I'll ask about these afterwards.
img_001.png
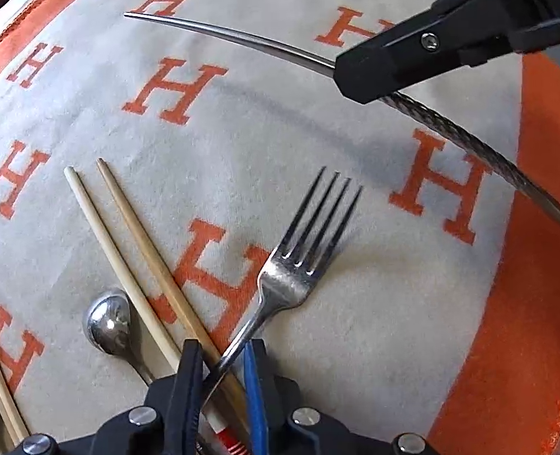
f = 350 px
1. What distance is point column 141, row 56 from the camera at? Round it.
Approx. 19 centimeters.
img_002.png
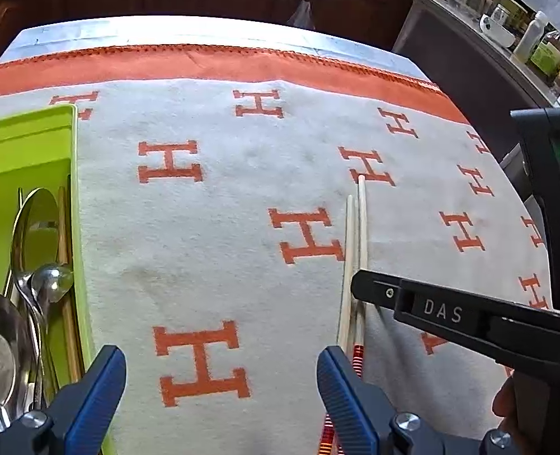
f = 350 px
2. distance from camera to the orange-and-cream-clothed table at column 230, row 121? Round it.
Approx. 29 centimeters.
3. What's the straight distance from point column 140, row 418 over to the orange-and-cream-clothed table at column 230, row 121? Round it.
Approx. 24 centimeters.
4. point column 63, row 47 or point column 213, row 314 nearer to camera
Point column 213, row 314.
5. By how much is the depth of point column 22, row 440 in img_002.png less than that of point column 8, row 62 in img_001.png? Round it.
16 centimeters.
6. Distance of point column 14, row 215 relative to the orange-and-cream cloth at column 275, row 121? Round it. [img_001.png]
Approx. 15 centimeters.
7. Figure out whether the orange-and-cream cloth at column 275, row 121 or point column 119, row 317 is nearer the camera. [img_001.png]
Point column 119, row 317.
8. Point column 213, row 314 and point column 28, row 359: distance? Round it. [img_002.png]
Approx. 11 centimeters.
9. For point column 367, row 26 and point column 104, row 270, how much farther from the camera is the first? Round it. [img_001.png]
Approx. 5 centimeters.
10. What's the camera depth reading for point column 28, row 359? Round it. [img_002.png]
Approx. 13 centimeters.
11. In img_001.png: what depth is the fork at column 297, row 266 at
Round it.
Approx. 14 centimeters.
